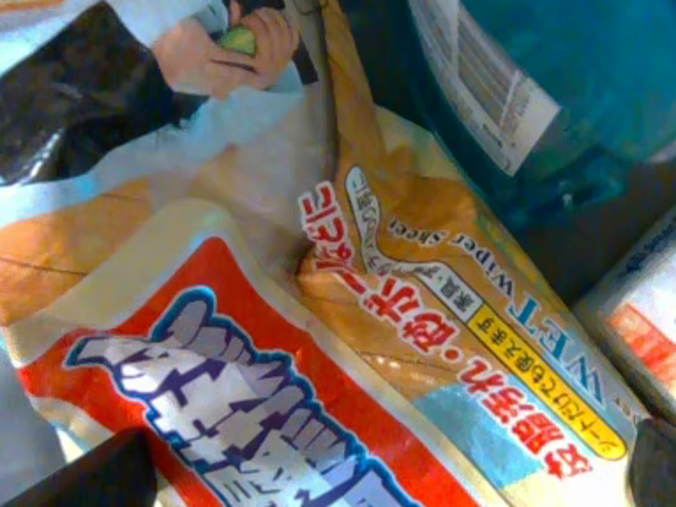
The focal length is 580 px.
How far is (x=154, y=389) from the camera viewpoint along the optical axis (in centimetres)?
8.6

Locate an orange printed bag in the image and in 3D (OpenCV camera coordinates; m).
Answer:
[67, 90], at (-0.031, -0.019, 0.070)

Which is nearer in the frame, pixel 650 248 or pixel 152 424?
pixel 152 424

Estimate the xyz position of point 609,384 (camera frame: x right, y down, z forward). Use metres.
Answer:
(0.048, 0.023, 0.097)

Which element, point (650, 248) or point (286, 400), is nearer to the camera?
point (286, 400)

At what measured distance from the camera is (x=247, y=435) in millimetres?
89

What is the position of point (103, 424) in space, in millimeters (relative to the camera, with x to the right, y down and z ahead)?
(-34, 25, 88)

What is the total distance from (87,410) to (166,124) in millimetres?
43

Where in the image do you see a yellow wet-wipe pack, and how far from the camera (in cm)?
(452,391), 9.5 cm

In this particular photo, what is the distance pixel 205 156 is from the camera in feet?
0.258

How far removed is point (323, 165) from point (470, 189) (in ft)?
0.096

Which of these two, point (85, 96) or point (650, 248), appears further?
point (650, 248)

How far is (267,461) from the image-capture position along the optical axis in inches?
3.54

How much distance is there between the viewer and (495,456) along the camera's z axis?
0.094 meters

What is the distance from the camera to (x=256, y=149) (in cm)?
8.2

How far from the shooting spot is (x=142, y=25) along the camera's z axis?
71mm

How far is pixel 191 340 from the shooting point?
0.277ft
